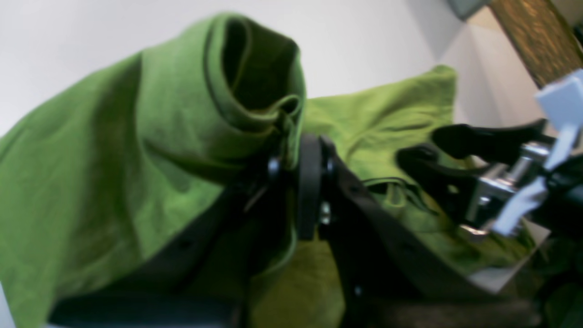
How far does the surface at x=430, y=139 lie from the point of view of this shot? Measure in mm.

265

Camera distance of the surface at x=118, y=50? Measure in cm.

16.7

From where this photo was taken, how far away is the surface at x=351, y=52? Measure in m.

0.261

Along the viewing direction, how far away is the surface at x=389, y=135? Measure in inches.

9.8

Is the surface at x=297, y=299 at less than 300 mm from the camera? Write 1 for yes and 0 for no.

1

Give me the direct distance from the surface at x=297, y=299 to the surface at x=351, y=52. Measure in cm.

23.9

